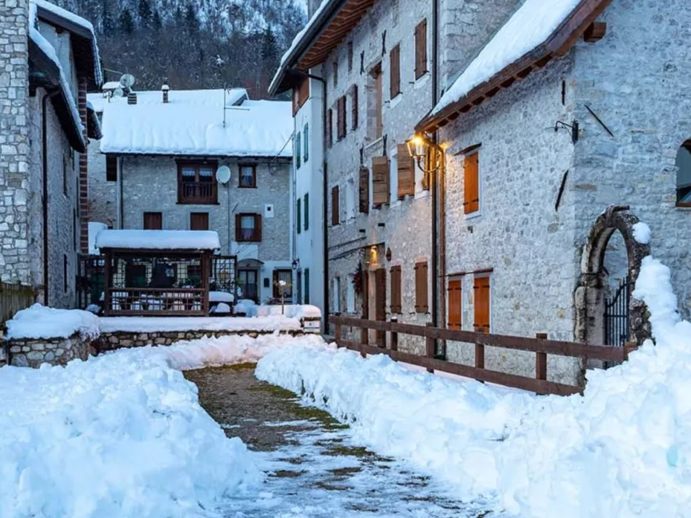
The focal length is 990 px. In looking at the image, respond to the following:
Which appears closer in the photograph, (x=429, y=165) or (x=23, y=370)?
(x=23, y=370)

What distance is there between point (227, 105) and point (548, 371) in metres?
35.1

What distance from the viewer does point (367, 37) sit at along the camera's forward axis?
24553 mm

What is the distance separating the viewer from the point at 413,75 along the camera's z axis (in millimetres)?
20351

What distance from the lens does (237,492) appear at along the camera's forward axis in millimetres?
7948

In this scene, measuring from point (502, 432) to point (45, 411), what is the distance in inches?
189

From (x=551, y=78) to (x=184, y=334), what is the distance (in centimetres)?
1437

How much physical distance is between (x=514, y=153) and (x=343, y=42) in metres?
12.6

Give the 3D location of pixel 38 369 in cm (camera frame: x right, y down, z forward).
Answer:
(-515, 185, 1658)

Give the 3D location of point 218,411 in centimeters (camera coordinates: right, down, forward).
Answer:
(-171, 204, 1344)

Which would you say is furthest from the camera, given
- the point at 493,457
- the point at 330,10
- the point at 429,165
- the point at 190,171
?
the point at 190,171

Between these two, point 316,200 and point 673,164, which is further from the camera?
point 316,200

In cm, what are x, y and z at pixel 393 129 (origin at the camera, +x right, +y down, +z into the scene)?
(107, -294, 2223)

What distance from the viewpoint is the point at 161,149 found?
143 ft

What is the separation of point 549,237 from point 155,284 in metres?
28.6

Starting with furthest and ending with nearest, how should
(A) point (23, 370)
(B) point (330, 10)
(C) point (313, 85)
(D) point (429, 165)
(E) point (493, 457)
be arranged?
(C) point (313, 85) > (B) point (330, 10) > (D) point (429, 165) > (A) point (23, 370) > (E) point (493, 457)

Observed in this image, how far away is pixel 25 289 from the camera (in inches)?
739

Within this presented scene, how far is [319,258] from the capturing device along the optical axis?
1215 inches

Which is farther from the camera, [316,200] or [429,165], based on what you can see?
[316,200]

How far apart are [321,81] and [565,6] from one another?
17.5 m

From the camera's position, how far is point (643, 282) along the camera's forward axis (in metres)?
10.1

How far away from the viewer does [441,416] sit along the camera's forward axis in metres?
10.2

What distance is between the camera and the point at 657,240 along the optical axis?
551 inches
